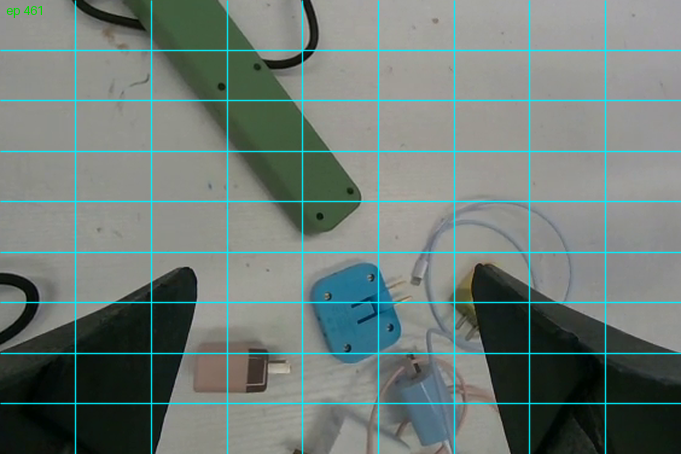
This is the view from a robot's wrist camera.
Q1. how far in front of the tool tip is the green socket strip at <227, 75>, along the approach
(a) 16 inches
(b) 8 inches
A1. b

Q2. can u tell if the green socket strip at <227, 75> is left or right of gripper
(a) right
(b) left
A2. b

